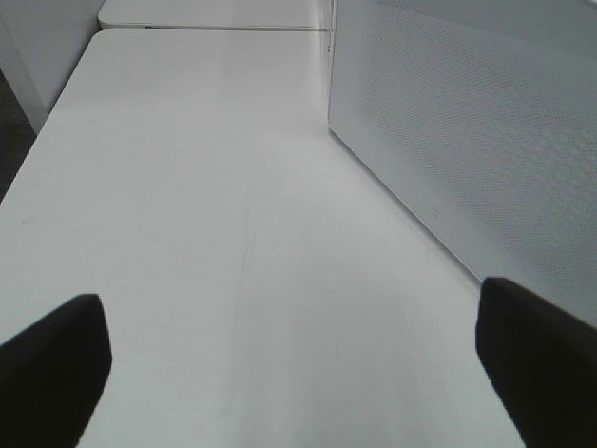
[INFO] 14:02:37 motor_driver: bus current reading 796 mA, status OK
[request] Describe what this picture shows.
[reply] A smooth white surface fills most of the view, with a grey panel at the upper right and two dark gripper fingertips reaching in from the left and right edges.
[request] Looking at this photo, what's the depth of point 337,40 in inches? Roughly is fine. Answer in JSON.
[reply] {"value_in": 18}
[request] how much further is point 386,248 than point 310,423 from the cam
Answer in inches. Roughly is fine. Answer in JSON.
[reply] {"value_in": 4}
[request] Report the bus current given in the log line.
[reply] The bus current reading is 796 mA.
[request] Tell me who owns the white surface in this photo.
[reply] The photo can't show that.
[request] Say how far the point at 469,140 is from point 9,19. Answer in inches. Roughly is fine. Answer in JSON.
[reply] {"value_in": 19}
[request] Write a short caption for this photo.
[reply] White surface beside a grey panel
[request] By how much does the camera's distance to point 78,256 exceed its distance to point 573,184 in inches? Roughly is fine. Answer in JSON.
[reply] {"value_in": 6}
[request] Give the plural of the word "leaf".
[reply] Leaves
